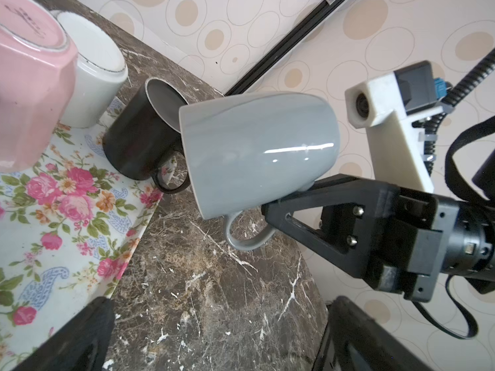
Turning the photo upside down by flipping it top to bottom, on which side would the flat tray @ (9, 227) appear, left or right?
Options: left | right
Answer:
left
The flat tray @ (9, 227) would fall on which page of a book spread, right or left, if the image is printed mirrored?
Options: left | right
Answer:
right
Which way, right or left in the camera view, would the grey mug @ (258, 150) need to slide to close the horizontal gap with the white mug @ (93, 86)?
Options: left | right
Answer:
left
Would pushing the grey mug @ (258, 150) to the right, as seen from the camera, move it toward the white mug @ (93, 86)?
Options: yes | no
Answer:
no
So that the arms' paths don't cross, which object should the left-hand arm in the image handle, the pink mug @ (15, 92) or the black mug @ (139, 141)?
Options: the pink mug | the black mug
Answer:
the pink mug
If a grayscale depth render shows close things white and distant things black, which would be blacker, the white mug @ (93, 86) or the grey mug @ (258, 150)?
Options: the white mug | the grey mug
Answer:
the white mug
